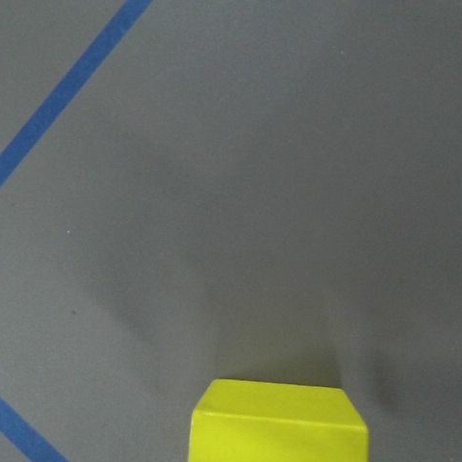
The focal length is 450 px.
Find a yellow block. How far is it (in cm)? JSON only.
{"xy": [245, 421], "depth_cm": 13.2}
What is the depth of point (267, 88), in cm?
19.5
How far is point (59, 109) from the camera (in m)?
0.202
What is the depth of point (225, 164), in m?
0.193
